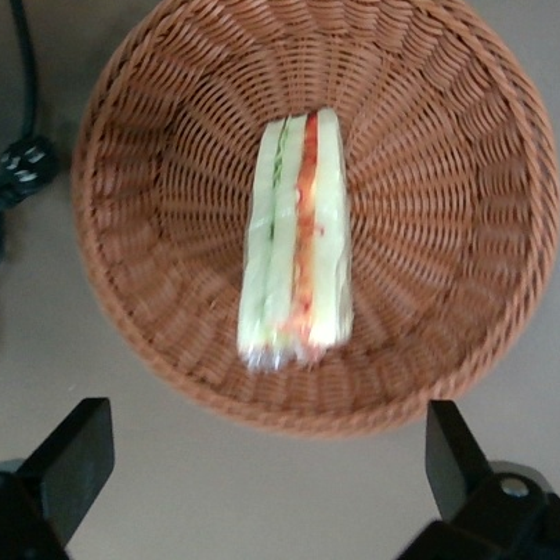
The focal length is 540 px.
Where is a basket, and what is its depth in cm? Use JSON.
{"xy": [284, 35], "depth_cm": 33.8}
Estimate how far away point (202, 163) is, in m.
0.362
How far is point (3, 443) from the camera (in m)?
0.450
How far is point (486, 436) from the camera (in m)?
0.396
